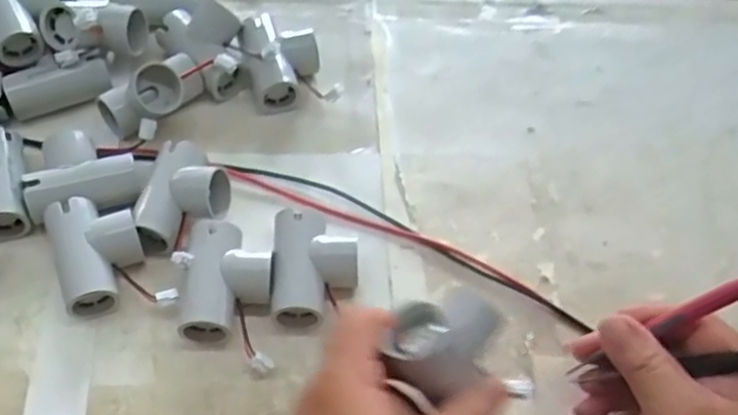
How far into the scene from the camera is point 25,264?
43.7cm

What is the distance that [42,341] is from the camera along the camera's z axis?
411 mm

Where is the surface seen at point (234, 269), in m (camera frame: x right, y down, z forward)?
(-0.085, 0.039, 0.423)

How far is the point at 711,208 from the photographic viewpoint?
517 mm

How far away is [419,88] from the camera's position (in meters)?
0.565

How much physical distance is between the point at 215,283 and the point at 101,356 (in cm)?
8.5

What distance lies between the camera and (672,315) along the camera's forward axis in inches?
14.67

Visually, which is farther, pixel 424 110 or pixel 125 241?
pixel 424 110

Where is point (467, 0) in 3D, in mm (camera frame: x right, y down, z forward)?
(84, -180, 632)

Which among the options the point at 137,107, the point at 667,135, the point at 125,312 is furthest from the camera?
the point at 667,135

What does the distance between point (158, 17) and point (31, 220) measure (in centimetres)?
19.7

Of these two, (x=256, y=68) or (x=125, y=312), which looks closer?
(x=125, y=312)

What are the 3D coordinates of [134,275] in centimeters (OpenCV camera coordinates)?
(-15.8, 4.6, 44.6)

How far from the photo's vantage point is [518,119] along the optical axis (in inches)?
21.96

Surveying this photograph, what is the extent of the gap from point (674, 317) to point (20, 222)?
1.323 ft

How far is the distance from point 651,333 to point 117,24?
41.4 centimetres

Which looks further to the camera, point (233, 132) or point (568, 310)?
point (233, 132)

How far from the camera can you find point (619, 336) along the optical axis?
377mm

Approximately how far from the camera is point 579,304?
0.463 meters

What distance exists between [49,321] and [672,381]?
363 mm

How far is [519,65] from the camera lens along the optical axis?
1.951 feet

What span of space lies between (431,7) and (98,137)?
0.306 m

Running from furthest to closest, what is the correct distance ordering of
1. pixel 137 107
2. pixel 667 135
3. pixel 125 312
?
pixel 667 135 > pixel 137 107 > pixel 125 312
